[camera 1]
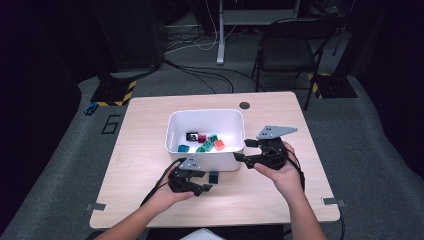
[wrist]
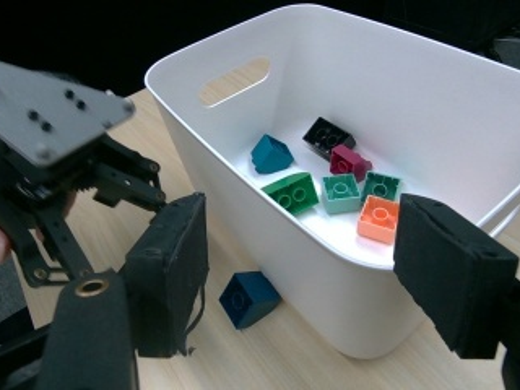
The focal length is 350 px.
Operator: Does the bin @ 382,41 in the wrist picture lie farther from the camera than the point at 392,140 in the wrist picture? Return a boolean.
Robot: false
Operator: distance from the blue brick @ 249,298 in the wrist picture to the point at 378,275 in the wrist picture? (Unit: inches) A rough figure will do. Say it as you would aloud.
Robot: six inches
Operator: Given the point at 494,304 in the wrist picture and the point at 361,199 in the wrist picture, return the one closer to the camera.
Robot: the point at 494,304 in the wrist picture
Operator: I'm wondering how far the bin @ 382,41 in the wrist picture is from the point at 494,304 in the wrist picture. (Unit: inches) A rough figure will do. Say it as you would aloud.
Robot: eleven inches
